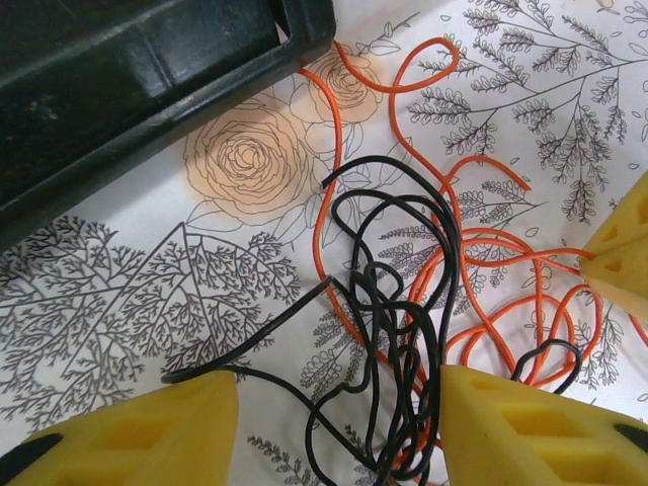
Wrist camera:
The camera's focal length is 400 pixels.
Who's farther from the camera here, point (280, 453) or point (574, 185)?

point (574, 185)

Can you tell how far point (382, 127) is from the camera?

135 millimetres

If I'm looking through this camera, how far away is point (511, 108)?

150 millimetres

Along the viewing direction, how far away is point (519, 251)?

140 millimetres

Is the camera more than 200 millimetres away from point (545, 328)? (Y/N)

N

Depth estimate for point (392, 187), please.

132 millimetres

